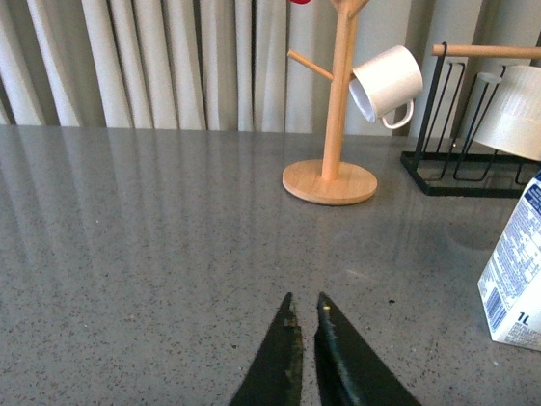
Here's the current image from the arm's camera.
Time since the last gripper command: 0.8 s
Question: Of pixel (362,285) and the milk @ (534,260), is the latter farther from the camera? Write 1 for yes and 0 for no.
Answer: 0

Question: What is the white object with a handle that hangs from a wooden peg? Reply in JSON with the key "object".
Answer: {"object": "mug"}

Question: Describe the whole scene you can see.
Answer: A wooden stand with a white mug hanging from it is on a speckled grey surface, in front of pale curtains. To the right are a black wire rack with a wooden bar and a white item on it, and a blue and white carton that is partly out of view. The dark tips of your gripper show at the bottom.

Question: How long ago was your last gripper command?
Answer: Your last gripper command was 0.8 s ago.

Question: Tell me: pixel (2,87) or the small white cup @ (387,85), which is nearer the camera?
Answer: the small white cup @ (387,85)

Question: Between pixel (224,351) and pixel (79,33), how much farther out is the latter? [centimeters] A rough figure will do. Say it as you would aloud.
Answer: thirty-nine centimetres

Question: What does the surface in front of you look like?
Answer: It is a smooth, dark grey surface with fine speckles.

